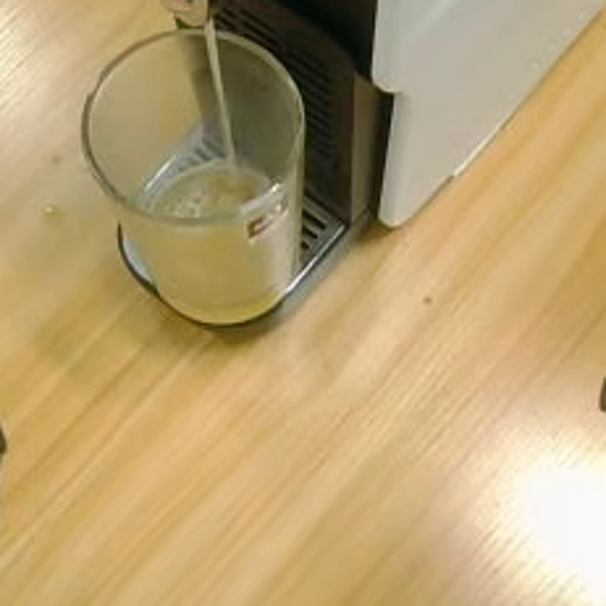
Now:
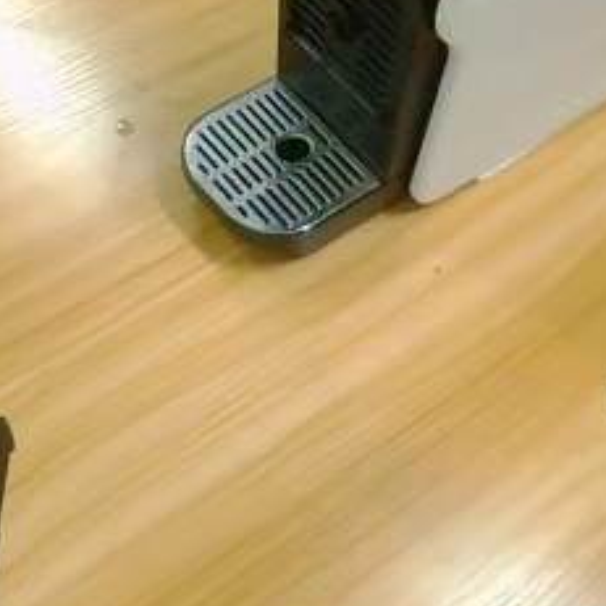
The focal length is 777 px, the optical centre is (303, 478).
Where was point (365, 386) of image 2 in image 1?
[378, 459]
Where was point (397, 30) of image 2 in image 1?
[328, 85]
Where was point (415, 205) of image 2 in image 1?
[388, 229]
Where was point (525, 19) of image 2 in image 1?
[477, 23]
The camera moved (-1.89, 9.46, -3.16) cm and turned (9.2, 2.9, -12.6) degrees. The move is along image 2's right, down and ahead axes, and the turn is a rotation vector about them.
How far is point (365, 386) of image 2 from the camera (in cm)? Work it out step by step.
Match in image 1: (378, 459)
Lens distortion: small
Corrected for the turn = (378, 459) rotated by (-9.2, -2.9, 12.6) degrees = (328, 596)
Parallax in y = 596 - 386 = 210 px
Pixels from centre = 596 - 478 = 118 px
Depth = (focal length * move down - pixels from centre * move ahead) / parallax = (777 * 9.46 - 118 * (-3.16)) / 210 = (7350.42 - (-372.88)) / 210 = 7723.3 / 210 = 36.8 cm
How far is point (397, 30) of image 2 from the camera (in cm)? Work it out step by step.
Match in image 1: (328, 85)
Lens distortion: small
Corrected for the turn = (328, 85) rotated by (-9.2, -2.9, 12.6) degrees = (355, 240)
Parallax in y = 240 - 30 = 210 px
Pixels from centre = 240 - 478 = -238 px
Depth = (focal length * move down - pixels from centre * move ahead) / parallax = (777 * 9.46 - (-238) * (-3.16)) / 210 = (7350.42 - 752.08) / 210 = 6598.34 / 210 = 31.4 cm
